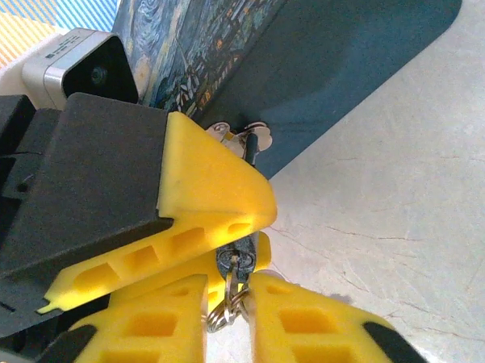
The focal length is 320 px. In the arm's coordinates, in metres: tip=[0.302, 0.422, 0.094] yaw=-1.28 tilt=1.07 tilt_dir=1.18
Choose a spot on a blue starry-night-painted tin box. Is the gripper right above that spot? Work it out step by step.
Blue starry-night-painted tin box: at (332, 56)
Going straight down, the gripper lands at: (373, 262)
Offset right in the image ≈ 0.014 m, after correcting for the viewing angle (in raw pixels, the point is left of the landing spot)
Offset up in the image ≈ 0.077 m
Image right, in the arm's axes = (cos(yaw), sin(yaw)) = (cos(-1.28), sin(-1.28)) = (0.287, -0.958)
Image up, in the arm's axes = (-sin(yaw), cos(yaw)) = (0.958, 0.287)
Move = offset right × image right + offset up × image up = 0.014 × (0.287, -0.958) + 0.077 × (0.958, 0.287) = (0.078, 0.009) m
New position = tip + move = (0.302, 0.422) + (0.078, 0.009) = (0.380, 0.431) m
Distance to move = √(0.078² + 0.009²) = 0.079 m
Lined up (within 0.02 m)? 0.079 ≥ 0.02, so no
